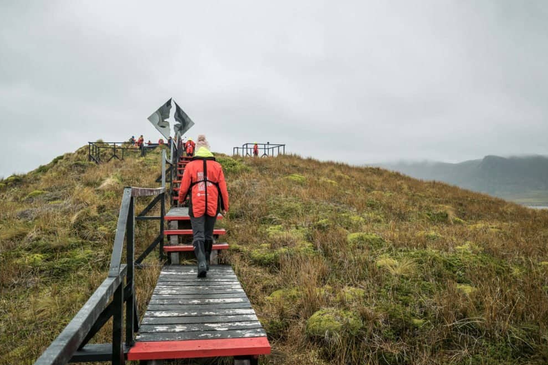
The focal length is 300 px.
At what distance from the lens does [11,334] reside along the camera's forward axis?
3738 millimetres

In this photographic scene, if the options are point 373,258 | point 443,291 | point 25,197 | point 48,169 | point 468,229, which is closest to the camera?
point 443,291

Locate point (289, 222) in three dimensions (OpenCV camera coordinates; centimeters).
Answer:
(41, 106, 786)

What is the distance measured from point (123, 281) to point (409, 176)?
58.2 feet

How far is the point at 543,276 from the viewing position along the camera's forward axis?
4.63 meters

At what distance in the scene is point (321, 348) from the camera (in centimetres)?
330

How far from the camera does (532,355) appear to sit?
3.12m

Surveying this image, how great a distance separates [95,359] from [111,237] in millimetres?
4941

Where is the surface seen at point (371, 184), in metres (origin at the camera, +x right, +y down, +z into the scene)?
(4.65, 0.11, 14.14)

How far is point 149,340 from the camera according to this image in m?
2.76

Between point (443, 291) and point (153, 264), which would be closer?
point (443, 291)

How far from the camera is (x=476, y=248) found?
6110mm

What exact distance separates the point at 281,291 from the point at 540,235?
7233 millimetres

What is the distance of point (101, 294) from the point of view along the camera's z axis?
1.93 meters

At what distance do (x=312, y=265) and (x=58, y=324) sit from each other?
374cm

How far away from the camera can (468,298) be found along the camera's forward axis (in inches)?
157

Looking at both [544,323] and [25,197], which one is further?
[25,197]

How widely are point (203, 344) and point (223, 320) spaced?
58 cm

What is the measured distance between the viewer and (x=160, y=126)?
10.0 metres

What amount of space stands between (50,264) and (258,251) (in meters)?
3.86

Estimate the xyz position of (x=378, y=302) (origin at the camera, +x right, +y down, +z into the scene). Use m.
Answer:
(1.42, 1.63, 4.04)

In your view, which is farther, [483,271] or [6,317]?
[483,271]

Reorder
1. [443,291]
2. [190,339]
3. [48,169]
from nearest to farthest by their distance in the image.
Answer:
[190,339], [443,291], [48,169]
